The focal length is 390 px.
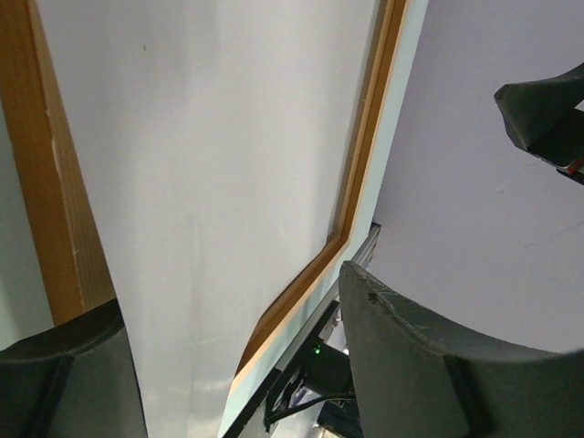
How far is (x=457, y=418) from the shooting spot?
0.059 meters

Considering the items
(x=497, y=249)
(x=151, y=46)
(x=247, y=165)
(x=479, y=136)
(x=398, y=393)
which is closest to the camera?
(x=398, y=393)

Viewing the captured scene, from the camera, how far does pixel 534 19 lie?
0.511 metres

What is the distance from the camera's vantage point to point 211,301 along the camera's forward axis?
23.7 cm

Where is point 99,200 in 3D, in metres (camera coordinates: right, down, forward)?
(-0.066, -0.006, 0.130)

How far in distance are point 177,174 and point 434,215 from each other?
59.8 cm

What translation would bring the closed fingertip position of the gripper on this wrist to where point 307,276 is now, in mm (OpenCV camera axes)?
(27, 37, 239)

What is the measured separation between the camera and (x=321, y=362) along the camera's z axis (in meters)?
0.510

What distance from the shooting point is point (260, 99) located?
0.213 metres

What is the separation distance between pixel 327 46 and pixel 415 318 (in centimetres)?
23.0

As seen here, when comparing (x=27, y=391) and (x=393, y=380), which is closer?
(x=27, y=391)

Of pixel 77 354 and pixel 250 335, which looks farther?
pixel 250 335

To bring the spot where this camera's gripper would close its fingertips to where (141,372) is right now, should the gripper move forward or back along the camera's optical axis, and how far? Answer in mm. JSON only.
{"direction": "back", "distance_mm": 57}

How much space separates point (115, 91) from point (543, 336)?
2.586 feet

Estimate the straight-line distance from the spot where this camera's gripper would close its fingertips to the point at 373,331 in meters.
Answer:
0.059

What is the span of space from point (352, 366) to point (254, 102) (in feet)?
0.464

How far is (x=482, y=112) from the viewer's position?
0.586 m

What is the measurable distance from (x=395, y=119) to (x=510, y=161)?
0.190 meters

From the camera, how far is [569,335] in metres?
0.673

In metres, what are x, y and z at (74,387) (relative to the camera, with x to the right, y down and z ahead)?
(-0.034, 0.027, 0.059)

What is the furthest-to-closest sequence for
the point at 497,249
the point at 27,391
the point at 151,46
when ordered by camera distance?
1. the point at 497,249
2. the point at 151,46
3. the point at 27,391

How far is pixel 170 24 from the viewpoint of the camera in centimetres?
13.8

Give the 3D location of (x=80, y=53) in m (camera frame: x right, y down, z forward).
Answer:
(-0.062, -0.048, 0.110)

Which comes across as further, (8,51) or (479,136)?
(479,136)

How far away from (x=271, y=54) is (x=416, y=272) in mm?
628

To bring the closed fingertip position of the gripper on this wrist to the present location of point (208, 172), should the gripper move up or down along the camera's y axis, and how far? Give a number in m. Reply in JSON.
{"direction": "up", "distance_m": 0.042}

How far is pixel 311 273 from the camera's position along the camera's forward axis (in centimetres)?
39.2
